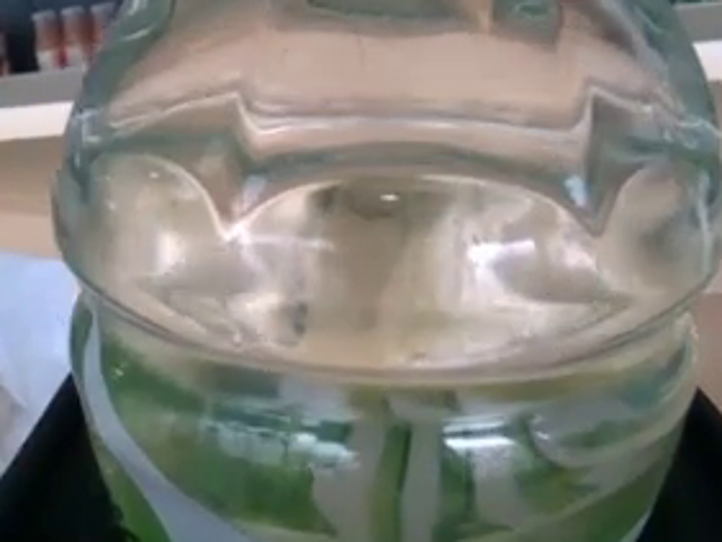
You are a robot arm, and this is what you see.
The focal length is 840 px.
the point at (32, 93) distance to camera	492 millimeters.
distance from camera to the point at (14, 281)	422 millimeters.
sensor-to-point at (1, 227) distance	619 millimeters.
